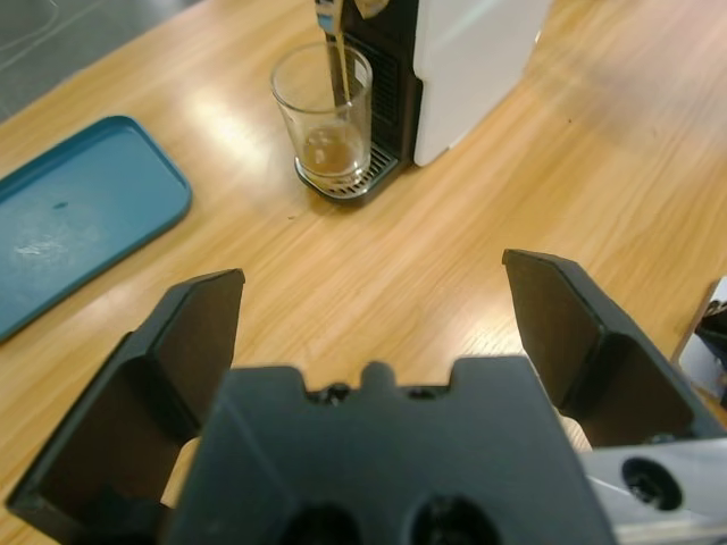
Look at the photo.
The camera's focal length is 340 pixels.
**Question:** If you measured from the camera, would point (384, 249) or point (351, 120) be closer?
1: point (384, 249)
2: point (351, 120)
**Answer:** 2

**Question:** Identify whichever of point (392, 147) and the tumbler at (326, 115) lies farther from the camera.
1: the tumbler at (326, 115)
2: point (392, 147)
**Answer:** 2

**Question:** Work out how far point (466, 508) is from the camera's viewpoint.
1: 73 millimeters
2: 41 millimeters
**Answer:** 2

